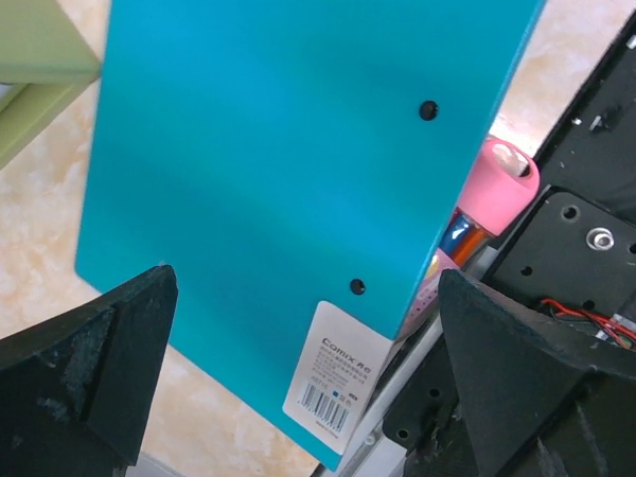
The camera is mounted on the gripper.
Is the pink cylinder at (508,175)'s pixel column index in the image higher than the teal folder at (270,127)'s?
yes

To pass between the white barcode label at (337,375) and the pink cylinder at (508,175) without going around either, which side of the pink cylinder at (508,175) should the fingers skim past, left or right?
left

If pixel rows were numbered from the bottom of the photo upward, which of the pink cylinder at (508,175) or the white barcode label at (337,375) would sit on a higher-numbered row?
the pink cylinder

